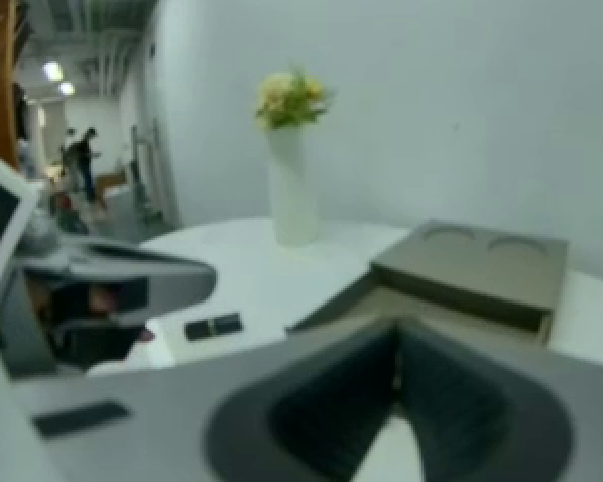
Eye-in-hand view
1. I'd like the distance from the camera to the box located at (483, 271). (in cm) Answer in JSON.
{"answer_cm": 32.9}
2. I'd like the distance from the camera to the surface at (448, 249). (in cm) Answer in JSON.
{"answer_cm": 39.6}
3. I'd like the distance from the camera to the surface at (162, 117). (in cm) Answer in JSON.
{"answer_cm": 255.2}
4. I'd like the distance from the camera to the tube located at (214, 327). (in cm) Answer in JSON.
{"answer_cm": 39.0}
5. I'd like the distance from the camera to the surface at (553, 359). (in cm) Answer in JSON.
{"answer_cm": 6.3}
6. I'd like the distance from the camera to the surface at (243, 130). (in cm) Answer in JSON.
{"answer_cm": 119.0}
